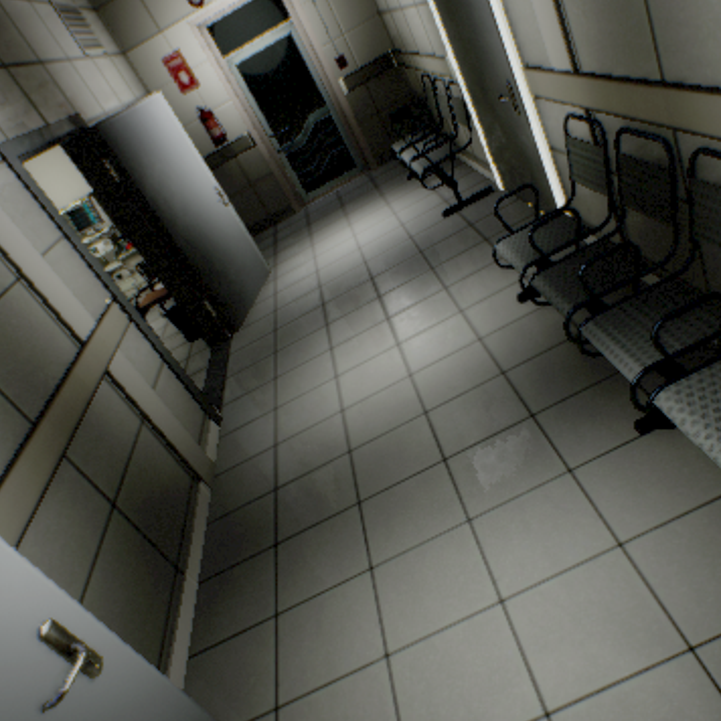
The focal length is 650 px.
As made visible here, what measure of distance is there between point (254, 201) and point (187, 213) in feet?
10.6

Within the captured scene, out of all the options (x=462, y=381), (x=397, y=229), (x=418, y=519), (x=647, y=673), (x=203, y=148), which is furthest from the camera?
(x=203, y=148)

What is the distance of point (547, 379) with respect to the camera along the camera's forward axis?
342 centimetres

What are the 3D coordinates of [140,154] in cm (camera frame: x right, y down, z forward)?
(-189, -175, 611)

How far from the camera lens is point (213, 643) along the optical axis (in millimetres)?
2991

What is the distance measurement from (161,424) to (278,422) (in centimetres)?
82

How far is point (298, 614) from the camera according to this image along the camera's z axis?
2.87m

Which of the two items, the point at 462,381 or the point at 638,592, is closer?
the point at 638,592

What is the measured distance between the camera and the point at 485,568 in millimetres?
2552

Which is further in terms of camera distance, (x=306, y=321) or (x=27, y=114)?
(x=306, y=321)

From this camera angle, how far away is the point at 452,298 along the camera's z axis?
4.82 metres

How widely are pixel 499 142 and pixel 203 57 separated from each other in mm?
4910

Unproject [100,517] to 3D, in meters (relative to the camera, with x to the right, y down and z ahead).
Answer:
(-1.19, 0.74, 3.02)

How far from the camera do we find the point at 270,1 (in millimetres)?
8790

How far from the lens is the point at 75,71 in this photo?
6346 millimetres

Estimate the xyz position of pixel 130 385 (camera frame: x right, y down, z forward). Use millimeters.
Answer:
(-1336, 173, 3950)

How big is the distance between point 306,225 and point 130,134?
299 cm

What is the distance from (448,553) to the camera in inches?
107

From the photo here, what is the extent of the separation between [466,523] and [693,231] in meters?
1.57

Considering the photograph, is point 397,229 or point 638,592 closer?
point 638,592

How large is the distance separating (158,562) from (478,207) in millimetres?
4338

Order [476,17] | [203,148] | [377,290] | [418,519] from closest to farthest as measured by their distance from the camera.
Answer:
[418,519]
[476,17]
[377,290]
[203,148]

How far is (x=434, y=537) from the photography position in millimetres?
2845
